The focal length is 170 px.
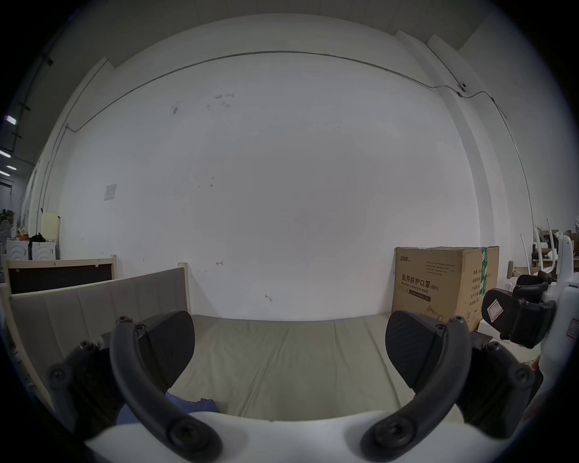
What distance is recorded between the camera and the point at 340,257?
110.8cm

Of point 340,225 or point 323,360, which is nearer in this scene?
point 323,360

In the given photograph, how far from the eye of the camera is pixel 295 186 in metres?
1.126

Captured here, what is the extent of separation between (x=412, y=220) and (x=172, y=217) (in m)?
1.839

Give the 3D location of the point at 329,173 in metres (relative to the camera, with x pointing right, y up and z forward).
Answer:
(0.277, 0.411, 1.133)

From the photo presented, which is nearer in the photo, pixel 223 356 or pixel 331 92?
pixel 223 356

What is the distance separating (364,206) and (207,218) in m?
1.095

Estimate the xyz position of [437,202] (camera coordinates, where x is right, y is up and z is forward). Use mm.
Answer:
(1298, 260, 1126)

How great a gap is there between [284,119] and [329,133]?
36.5 cm

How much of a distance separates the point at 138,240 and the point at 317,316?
1528 millimetres

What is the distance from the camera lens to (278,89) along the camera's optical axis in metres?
1.167

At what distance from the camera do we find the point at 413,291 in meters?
0.867

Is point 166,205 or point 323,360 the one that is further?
point 166,205

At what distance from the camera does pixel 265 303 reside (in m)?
1.077

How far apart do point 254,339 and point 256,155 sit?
46.40 inches

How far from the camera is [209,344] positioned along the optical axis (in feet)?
2.277

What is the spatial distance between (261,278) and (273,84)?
5.385 ft

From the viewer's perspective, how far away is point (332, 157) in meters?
1.138

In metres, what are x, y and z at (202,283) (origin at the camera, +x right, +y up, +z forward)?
(-0.614, -0.358, 1.072)

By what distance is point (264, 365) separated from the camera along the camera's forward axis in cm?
58.5

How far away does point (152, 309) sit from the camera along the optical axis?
2.105ft
